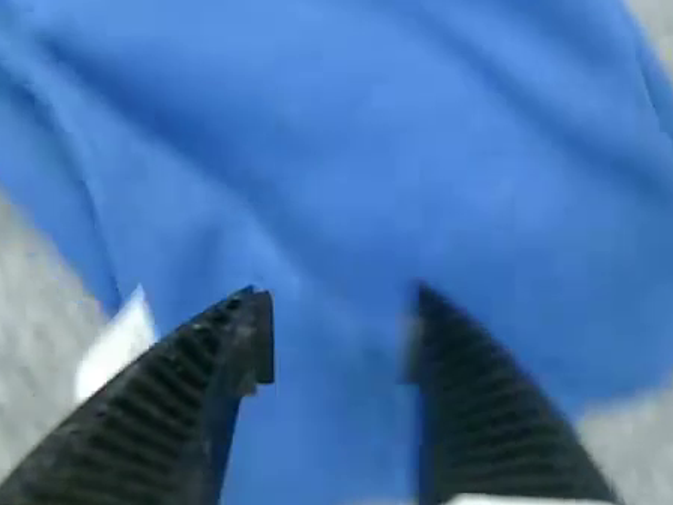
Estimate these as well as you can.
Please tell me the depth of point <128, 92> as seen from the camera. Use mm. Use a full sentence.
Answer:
From the viewpoint of this photo, point <128, 92> is 162 mm away.
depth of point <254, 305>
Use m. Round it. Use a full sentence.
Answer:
Point <254, 305> has a depth from the camera of 0.12 m.
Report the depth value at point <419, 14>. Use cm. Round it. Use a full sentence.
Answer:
From the viewpoint of this photo, point <419, 14> is 16 cm away.
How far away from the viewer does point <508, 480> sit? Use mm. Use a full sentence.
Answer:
The distance between the lens and point <508, 480> is 88 mm.
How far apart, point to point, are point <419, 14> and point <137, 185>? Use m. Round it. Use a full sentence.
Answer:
The distance separating point <419, 14> and point <137, 185> is roughly 0.08 m.
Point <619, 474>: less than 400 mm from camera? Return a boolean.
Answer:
true
